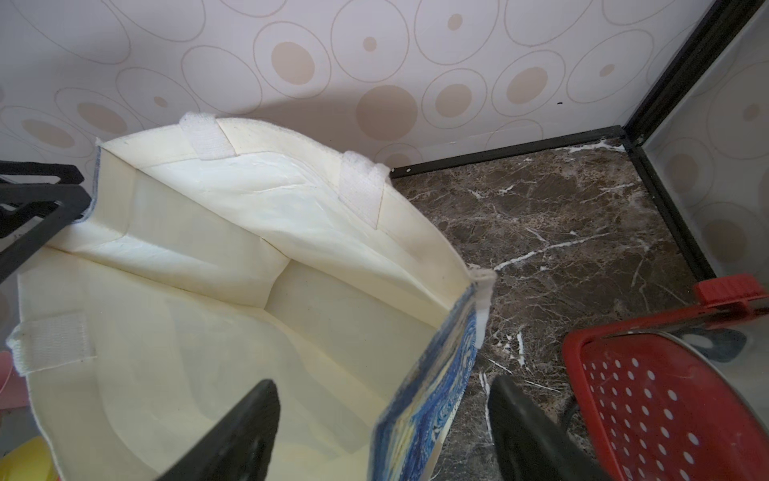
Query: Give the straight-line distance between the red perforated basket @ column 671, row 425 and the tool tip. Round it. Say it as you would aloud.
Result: Twenty-four centimetres
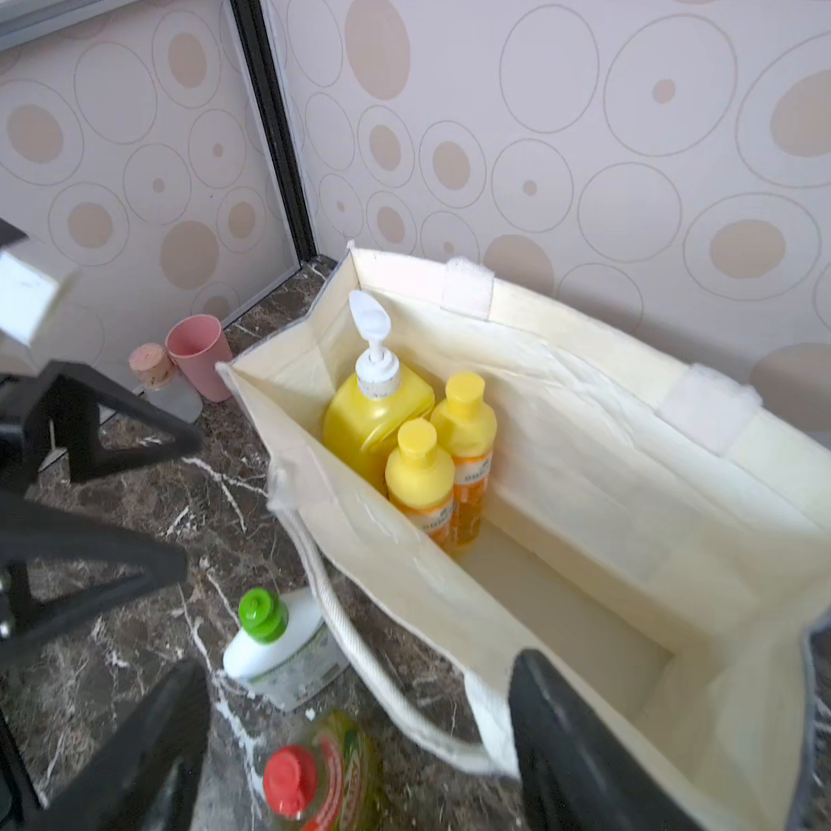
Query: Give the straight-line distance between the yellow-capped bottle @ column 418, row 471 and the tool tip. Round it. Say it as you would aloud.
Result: Twenty-four centimetres
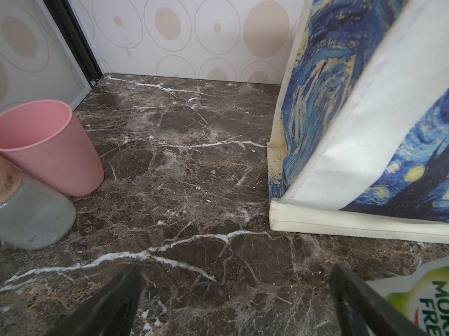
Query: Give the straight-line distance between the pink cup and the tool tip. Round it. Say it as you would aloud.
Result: Twenty-nine centimetres
